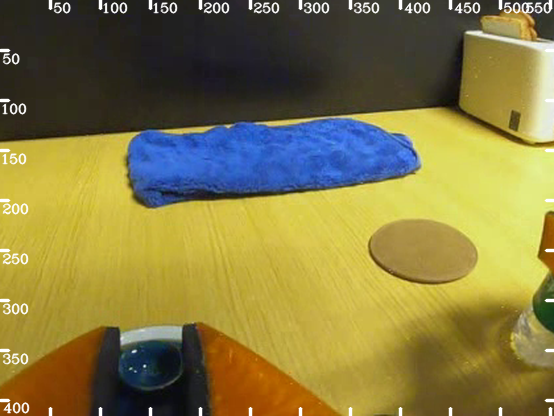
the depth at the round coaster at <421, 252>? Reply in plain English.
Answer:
Around 13.5 in.
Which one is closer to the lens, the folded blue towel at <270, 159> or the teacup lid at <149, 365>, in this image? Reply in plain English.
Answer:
That's the teacup lid.
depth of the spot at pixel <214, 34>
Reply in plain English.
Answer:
Approximately 19.5 in.
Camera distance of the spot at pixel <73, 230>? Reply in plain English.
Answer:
It's roughly 13.9 in from the lens.
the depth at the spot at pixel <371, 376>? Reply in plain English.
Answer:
The spot at pixel <371, 376> sits about 9.3 in away.
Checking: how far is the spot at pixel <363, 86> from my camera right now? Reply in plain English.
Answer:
I'd estimate 24.5 in.
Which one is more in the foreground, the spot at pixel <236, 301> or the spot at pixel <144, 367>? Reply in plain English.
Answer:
The spot at pixel <144, 367> is the nearer one.
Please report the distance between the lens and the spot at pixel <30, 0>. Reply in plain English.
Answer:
Approximately 15.0 in.
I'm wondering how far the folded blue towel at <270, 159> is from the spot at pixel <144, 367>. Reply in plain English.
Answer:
Roughly 14.1 in in a straight line.
